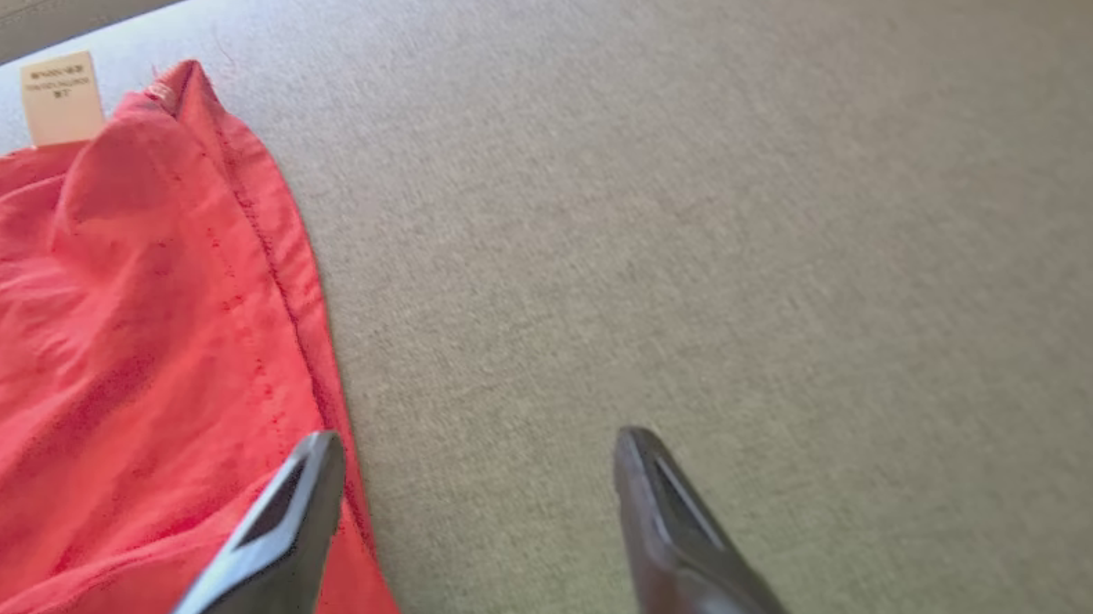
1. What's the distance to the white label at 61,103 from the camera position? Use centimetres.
24.5 centimetres
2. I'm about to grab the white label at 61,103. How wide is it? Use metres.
0.026 metres
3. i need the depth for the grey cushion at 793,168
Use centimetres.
19.8 centimetres
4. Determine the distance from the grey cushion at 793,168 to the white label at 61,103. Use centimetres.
24.6 centimetres
